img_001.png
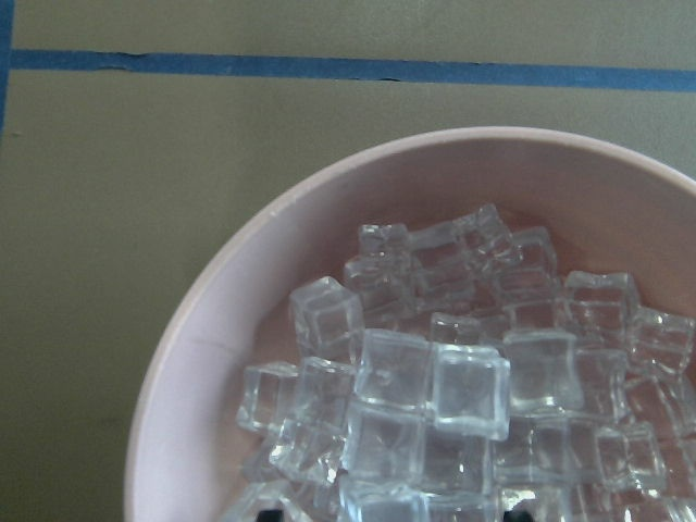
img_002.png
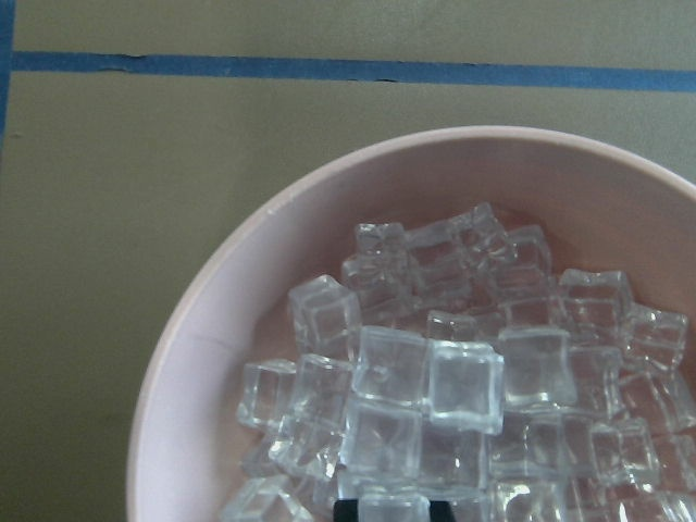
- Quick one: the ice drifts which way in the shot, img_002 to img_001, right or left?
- Left
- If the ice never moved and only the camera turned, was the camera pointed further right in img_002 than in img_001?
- No
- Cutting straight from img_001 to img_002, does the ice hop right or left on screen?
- Right
